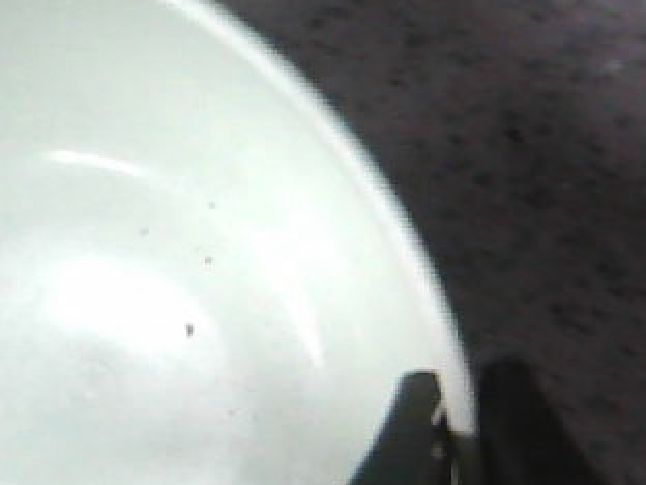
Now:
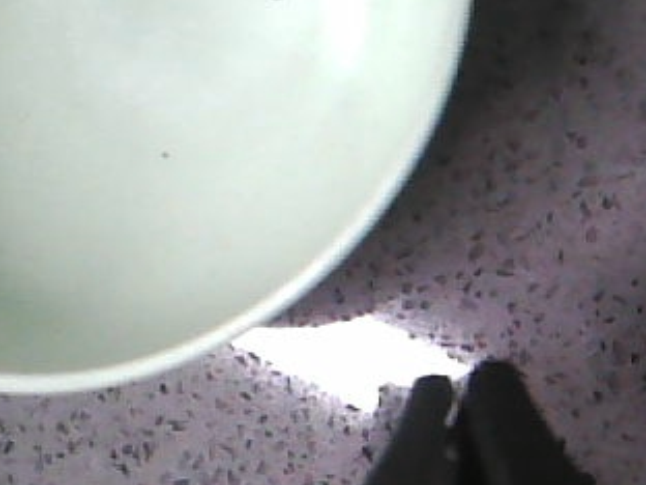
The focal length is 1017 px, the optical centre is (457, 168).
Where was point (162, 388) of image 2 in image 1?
out of view
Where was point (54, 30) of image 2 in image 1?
out of view
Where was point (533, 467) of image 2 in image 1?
on the gripper
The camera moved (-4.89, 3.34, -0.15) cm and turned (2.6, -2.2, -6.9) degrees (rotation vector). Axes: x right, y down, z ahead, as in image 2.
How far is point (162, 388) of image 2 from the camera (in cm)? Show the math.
In image 1: out of view, so can't triangulate
Estimated depth ≈ 20.5 cm
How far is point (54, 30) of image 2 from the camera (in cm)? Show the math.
In image 1: out of view, so can't triangulate
Estimated depth ≈ 20.5 cm
